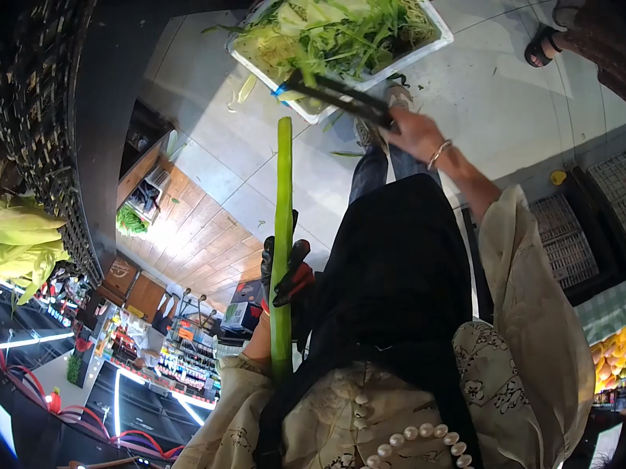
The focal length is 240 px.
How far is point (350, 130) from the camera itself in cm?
94.4

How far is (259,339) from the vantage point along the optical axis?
0.362m

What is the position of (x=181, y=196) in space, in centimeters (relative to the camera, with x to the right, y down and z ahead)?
(-95.2, -27.7, 155.1)

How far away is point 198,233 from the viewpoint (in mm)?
1889

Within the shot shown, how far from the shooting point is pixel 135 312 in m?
2.791

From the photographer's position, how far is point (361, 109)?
1.144ft

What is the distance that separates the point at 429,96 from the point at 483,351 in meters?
0.908

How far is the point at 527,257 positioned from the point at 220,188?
4.998 feet

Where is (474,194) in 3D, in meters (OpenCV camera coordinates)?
(0.240, -0.061, 0.299)

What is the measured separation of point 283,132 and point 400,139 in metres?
0.190

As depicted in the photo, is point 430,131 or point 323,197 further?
point 323,197

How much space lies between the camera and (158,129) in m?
1.022

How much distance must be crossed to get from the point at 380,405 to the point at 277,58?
0.933 metres

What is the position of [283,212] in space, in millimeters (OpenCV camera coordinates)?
(-40, -30, 323)

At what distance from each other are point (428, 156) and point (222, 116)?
39.66 inches

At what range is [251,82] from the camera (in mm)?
848

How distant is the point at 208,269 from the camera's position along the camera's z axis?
8.014ft

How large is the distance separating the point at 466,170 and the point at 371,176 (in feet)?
1.556

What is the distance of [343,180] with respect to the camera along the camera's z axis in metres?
1.168
